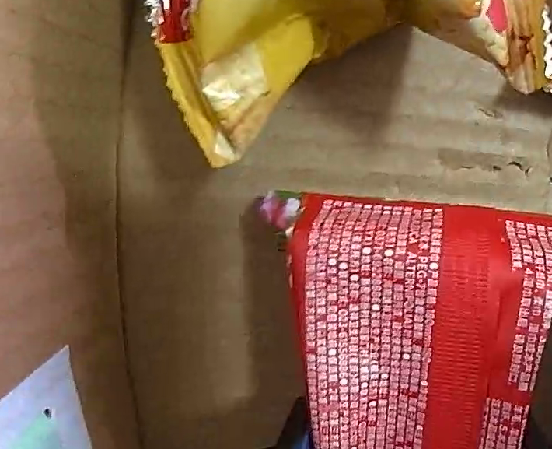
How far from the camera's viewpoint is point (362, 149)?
0.12 meters

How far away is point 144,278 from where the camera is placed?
125 mm

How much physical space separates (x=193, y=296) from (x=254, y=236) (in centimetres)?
2.3

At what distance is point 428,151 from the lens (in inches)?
4.48

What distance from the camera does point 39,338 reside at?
0.10 m

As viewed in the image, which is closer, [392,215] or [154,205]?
[392,215]

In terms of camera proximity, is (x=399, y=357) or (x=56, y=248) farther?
(x=56, y=248)

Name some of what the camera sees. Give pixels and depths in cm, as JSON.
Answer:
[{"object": "red snack packet", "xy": [427, 370], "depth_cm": 8.0}]

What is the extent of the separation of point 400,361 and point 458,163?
0.06 meters

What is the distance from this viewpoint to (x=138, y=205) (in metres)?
0.12

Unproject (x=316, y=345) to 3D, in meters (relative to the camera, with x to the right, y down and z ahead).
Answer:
(0.007, 0.022, 0.085)

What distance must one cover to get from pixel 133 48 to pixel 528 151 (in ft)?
0.35

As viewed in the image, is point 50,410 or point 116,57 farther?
point 116,57

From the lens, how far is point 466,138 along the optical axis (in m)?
0.11

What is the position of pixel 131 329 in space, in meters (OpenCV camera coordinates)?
(-0.041, 0.027, 0.127)

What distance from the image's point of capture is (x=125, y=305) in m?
0.13

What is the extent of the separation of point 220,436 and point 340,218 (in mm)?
81

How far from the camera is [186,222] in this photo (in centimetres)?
12.2
